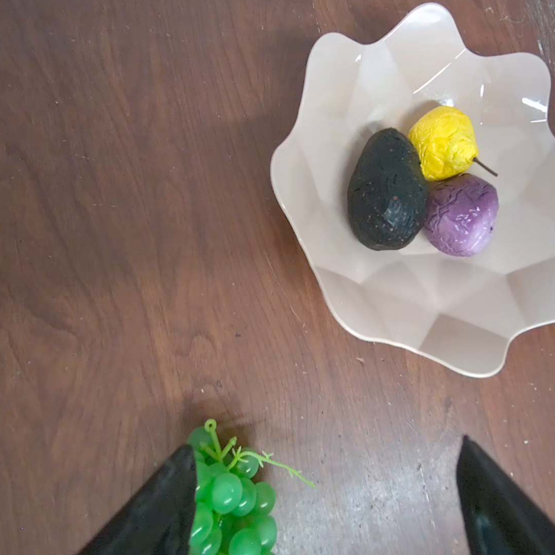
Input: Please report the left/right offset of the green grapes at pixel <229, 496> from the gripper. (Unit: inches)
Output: Left by 2.1 inches
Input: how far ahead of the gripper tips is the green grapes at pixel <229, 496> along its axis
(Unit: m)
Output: 0.055 metres
